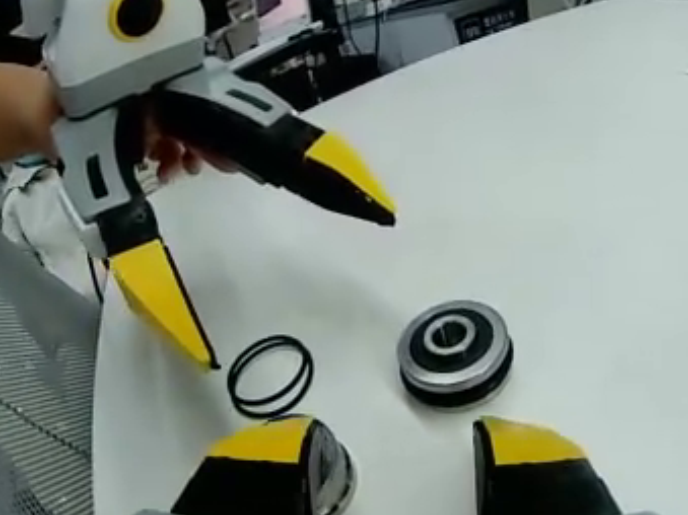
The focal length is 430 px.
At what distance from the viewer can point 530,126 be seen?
32.3 centimetres

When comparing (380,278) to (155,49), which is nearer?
(155,49)

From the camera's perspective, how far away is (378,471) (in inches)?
5.52

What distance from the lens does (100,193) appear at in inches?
5.80

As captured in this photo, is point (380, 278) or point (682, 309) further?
point (380, 278)

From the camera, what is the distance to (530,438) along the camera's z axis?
87 mm

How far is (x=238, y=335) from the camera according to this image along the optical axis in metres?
0.236

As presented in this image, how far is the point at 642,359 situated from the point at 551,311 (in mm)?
48

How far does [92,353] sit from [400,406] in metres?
0.256

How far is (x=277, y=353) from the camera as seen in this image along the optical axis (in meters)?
0.213

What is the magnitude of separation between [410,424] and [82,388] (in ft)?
0.814

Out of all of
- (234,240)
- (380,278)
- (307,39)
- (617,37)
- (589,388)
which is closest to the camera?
(589,388)

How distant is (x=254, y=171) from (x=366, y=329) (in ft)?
0.306

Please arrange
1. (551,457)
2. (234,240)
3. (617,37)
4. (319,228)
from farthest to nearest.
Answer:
(617,37) → (234,240) → (319,228) → (551,457)

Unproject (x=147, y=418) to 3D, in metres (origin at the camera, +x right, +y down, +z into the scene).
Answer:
(-0.107, 0.088, 0.204)

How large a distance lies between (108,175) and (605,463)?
0.207 metres

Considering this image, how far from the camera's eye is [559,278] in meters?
0.181

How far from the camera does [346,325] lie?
0.696 ft

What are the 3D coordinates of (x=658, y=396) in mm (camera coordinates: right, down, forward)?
(106, 51, 114)

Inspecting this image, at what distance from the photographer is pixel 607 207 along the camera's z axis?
20.4cm

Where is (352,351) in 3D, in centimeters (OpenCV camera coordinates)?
(0.3, 4.4, 19.5)

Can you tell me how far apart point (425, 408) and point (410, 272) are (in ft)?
0.288

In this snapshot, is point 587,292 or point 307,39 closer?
point 587,292
